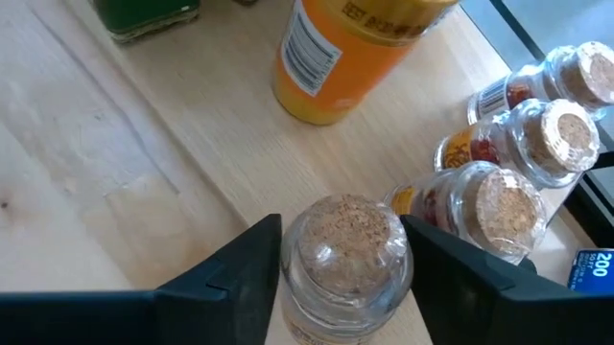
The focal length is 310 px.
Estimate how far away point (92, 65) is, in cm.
17.7
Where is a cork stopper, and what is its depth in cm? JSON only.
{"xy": [352, 242], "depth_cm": 8.2}
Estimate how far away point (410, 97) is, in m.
0.235
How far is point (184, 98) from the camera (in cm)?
18.8
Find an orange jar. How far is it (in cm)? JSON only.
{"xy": [350, 37], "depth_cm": 12.3}
